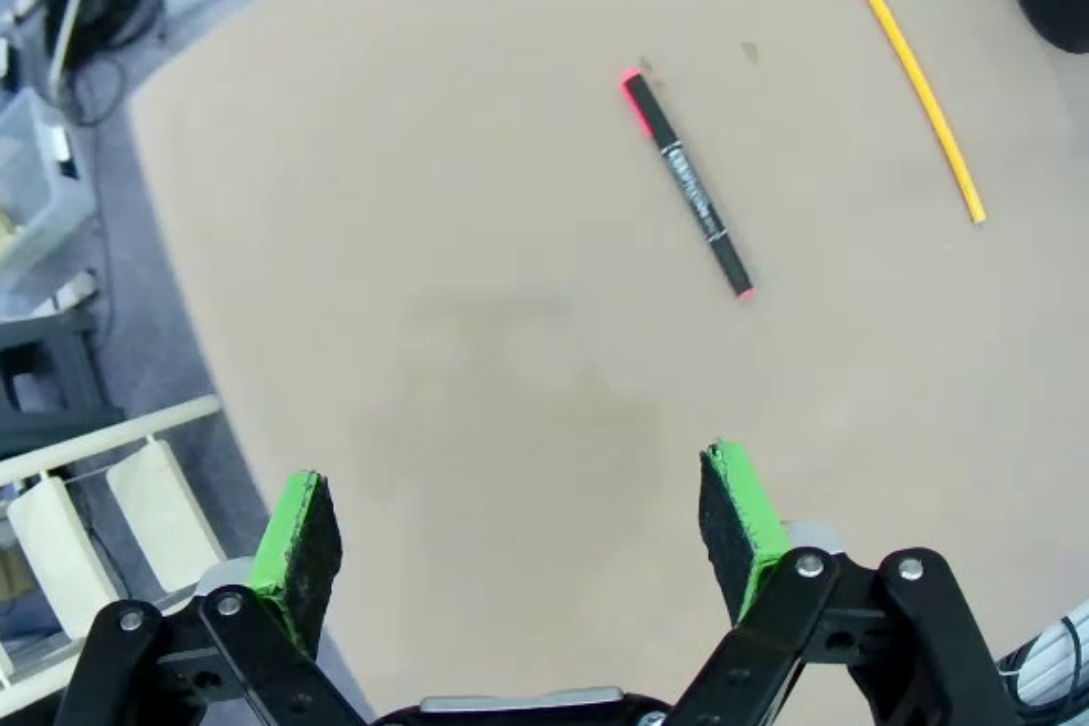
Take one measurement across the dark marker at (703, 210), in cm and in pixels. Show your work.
Actual size ≈ 13.5 cm
Endpoints: (627, 71), (751, 297)
Size in pixels = √((751 − 627)² + (297 − 71)²) = 258 px
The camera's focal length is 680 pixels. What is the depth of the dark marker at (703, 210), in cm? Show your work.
Depth = focal length × actual size / size in pixels = 680 × 13.5 / 258 = 35.6 cm
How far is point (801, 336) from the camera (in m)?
0.330
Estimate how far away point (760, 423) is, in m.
0.336
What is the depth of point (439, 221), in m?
0.381
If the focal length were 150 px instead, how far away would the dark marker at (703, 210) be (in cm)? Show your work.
Depth = focal length × actual size / size in pixels = 150 × 13.5 / 258 = 7.8 cm
